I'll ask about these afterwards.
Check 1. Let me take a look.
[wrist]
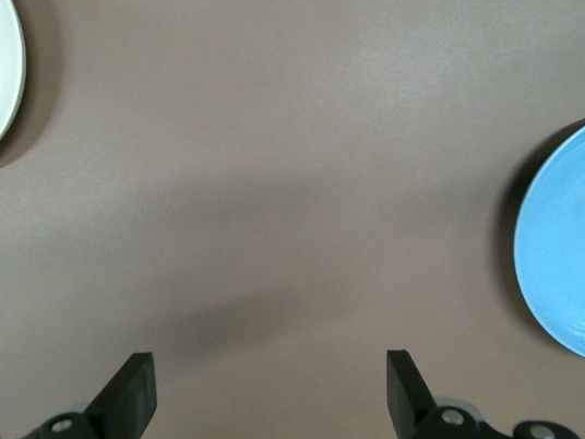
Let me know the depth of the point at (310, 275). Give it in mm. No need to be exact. ~339mm
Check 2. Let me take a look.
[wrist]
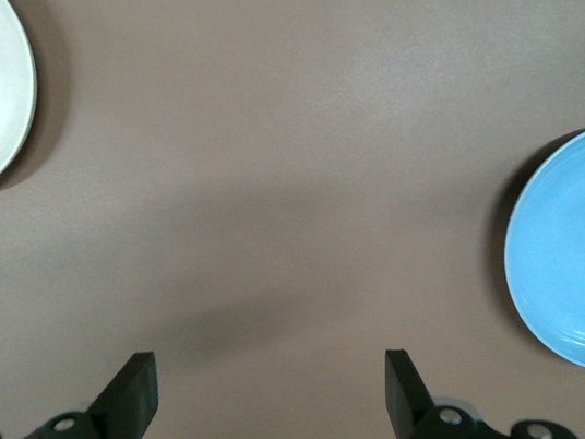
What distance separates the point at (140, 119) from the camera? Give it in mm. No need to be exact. ~337mm
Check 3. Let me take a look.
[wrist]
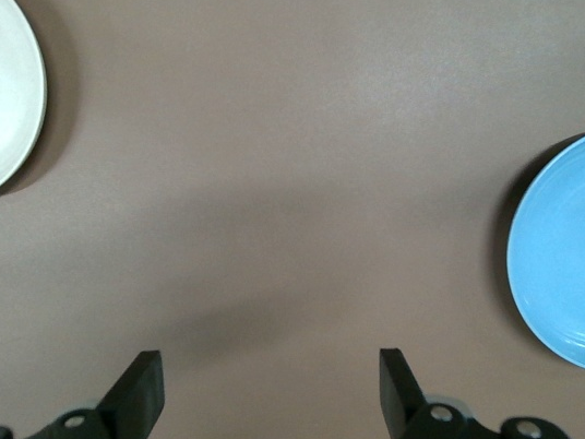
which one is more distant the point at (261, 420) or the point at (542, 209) the point at (261, 420)
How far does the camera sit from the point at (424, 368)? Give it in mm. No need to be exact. ~362mm
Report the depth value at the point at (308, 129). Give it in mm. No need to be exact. ~336mm
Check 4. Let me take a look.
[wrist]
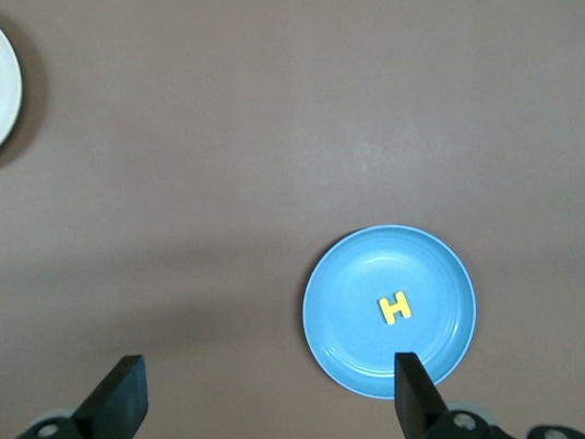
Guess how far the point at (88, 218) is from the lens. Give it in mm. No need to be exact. ~489mm
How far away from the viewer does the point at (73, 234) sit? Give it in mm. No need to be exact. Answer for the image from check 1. ~342mm
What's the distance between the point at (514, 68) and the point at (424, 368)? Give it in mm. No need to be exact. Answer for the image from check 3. ~255mm
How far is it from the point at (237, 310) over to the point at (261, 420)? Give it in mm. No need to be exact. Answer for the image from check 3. ~104mm
